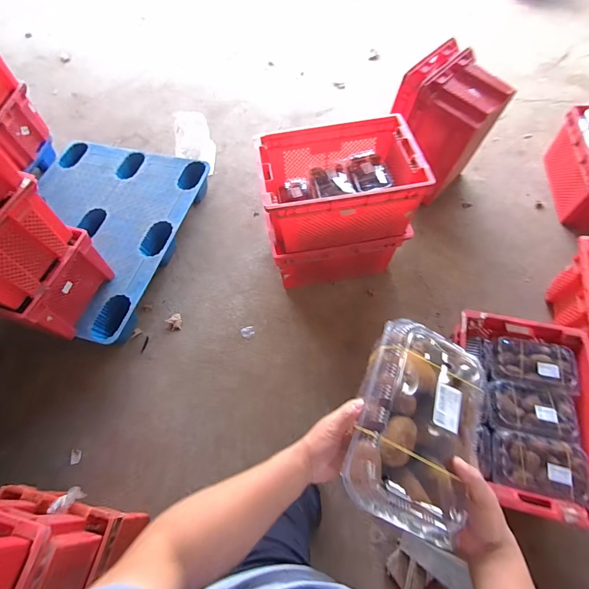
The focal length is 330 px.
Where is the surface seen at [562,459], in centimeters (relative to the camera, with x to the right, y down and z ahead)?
(86.4, 53.2, 109.4)

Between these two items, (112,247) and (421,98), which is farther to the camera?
(112,247)

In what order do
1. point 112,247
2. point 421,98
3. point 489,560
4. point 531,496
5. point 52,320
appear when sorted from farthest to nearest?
point 112,247 > point 421,98 > point 52,320 > point 531,496 > point 489,560

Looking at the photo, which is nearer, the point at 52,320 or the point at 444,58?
the point at 52,320

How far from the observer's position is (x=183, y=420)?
4.787ft

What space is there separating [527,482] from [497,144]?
1907 mm

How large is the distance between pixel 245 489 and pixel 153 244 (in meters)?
1.518

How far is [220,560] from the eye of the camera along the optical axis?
40.2 cm

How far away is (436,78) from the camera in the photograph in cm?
148.4

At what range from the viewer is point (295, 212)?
120.2cm

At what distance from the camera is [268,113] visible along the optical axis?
2.302m

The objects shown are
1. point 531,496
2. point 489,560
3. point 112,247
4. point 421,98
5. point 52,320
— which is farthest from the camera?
point 112,247

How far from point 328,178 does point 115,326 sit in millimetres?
1158

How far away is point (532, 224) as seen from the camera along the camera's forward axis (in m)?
1.828

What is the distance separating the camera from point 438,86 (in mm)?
1479

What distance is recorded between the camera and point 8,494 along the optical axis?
1.127 meters

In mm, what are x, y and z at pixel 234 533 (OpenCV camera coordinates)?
(-75, 296, 410)

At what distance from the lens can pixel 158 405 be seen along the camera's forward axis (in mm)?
1503

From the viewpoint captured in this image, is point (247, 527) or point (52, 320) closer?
point (247, 527)

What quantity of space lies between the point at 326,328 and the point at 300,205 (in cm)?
63.6

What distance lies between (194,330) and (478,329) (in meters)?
1.230

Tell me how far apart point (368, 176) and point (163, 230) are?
1.050 m

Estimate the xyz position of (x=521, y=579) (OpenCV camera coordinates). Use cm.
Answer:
(26.7, 33.7, 40.0)
